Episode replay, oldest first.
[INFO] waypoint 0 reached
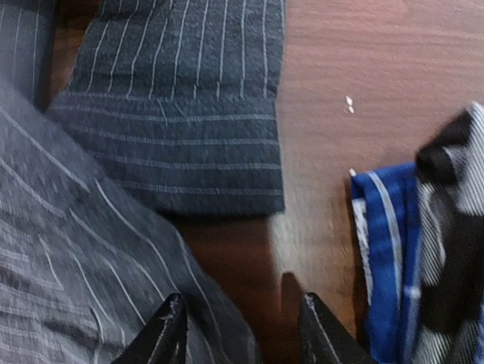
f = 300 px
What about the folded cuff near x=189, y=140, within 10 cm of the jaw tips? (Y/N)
Y.
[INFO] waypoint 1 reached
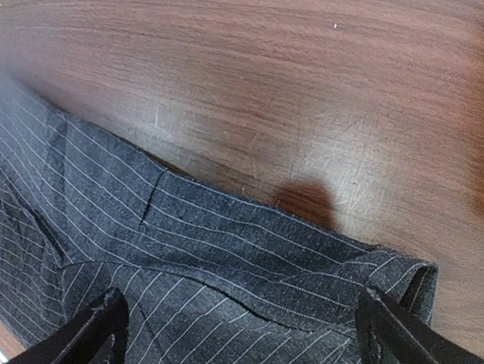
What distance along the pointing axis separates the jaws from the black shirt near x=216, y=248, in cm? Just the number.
7.1
